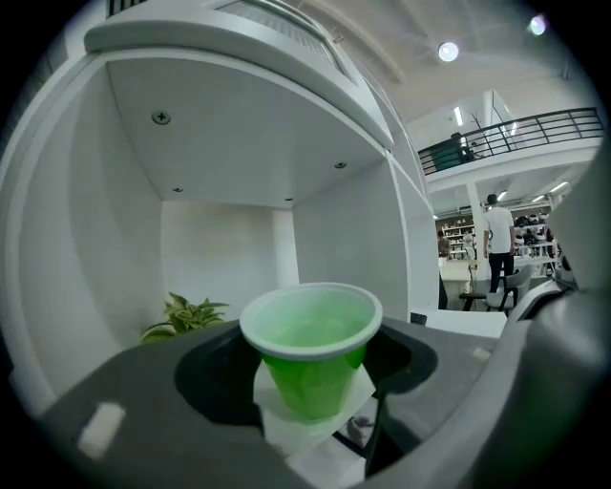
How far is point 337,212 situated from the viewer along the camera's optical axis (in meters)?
0.21

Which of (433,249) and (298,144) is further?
(433,249)

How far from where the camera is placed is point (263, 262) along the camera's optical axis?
1.115ft

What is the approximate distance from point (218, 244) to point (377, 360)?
1.074 ft

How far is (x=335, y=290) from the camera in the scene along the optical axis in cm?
9.1

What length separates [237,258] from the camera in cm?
30.5

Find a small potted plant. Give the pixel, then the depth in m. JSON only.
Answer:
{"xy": [181, 315], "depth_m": 0.104}

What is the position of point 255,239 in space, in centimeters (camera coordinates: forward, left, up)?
(33.3, 12.5, 1.6)

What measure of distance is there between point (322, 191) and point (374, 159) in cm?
10.2

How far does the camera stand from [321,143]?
0.12 m

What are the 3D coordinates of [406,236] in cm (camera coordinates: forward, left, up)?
(14.6, -11.3, 1.1)

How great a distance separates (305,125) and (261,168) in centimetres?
7.5

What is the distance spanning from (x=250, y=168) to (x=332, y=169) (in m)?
0.10

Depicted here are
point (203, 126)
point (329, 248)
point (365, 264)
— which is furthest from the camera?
point (329, 248)

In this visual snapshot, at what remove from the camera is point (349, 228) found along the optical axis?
0.20 meters

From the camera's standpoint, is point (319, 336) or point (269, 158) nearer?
point (319, 336)

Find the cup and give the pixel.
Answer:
[309, 349]

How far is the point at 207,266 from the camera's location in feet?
0.88

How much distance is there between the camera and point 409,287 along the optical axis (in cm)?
14.1
